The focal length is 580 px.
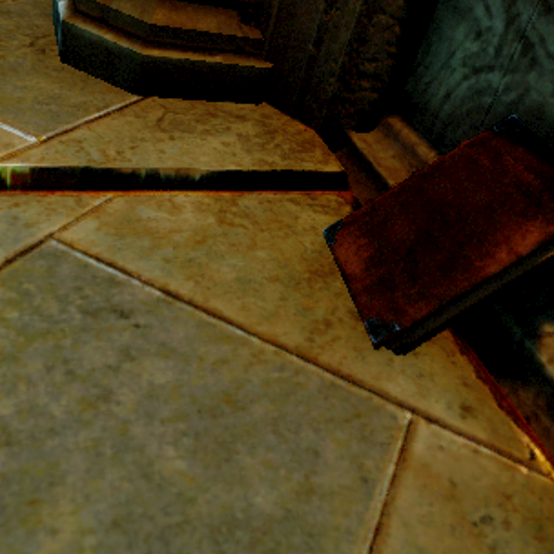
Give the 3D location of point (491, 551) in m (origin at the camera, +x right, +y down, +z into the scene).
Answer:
(0.23, 0.28, 0.66)

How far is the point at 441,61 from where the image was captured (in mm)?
1059

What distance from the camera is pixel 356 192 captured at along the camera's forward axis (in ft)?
3.92

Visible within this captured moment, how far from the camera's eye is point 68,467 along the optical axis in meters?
0.62

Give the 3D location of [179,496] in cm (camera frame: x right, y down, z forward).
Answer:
(-9, 21, 63)

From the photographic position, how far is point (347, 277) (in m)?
0.90

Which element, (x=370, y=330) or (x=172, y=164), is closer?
(x=370, y=330)

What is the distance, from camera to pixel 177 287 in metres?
0.84

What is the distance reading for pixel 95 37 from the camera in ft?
3.66

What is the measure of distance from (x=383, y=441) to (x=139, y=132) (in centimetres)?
67

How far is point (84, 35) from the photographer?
1122mm

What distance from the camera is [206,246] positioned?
36.0 inches

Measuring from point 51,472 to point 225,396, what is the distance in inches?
7.6

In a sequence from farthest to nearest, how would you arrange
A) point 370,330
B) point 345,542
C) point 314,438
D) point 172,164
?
point 172,164 > point 370,330 > point 314,438 > point 345,542

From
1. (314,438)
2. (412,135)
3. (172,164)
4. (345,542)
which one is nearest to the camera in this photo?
(345,542)

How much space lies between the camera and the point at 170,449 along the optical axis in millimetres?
659

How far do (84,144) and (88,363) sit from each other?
424mm

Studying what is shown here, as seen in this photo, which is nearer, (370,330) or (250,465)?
(250,465)

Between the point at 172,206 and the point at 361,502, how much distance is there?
54 centimetres

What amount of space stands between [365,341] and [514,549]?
0.98ft

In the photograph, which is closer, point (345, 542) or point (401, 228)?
point (345, 542)

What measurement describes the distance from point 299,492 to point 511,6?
0.80m

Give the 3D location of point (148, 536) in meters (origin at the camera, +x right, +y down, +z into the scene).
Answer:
(-0.11, 0.23, 0.59)
